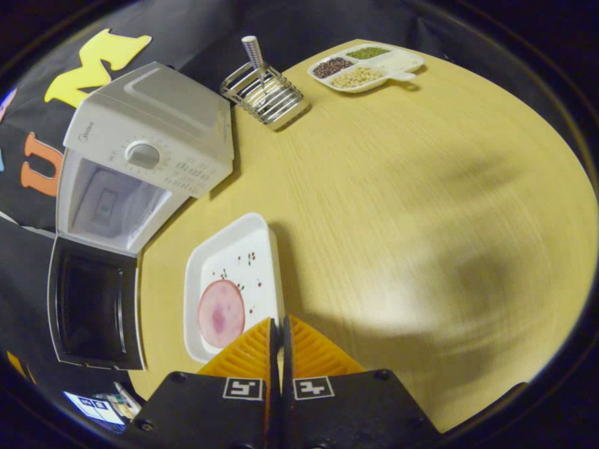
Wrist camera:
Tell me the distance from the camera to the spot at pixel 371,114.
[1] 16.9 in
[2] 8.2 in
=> [2] 8.2 in
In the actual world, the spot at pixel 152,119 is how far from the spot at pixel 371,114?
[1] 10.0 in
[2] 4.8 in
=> [1] 10.0 in
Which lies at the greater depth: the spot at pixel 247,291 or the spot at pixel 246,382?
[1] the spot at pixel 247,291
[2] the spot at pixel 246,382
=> [1] the spot at pixel 247,291
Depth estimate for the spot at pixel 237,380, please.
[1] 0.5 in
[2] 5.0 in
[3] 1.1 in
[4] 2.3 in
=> [4] 2.3 in
